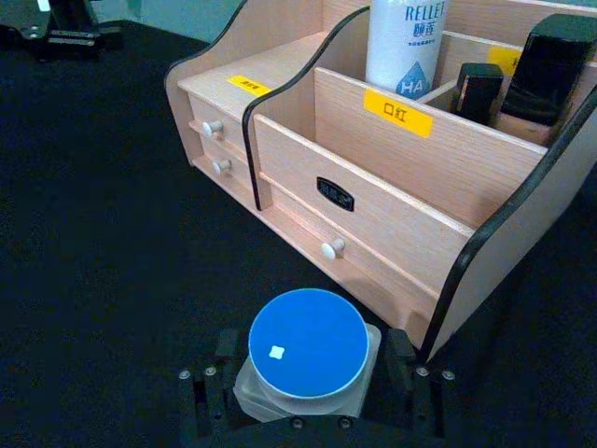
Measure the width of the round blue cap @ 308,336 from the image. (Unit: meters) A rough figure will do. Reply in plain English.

Edge to edge, the round blue cap @ 308,336 spans 0.05 m.

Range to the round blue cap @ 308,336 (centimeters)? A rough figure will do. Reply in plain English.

Relative to the camera, the round blue cap @ 308,336 sits at a depth of 16 cm.

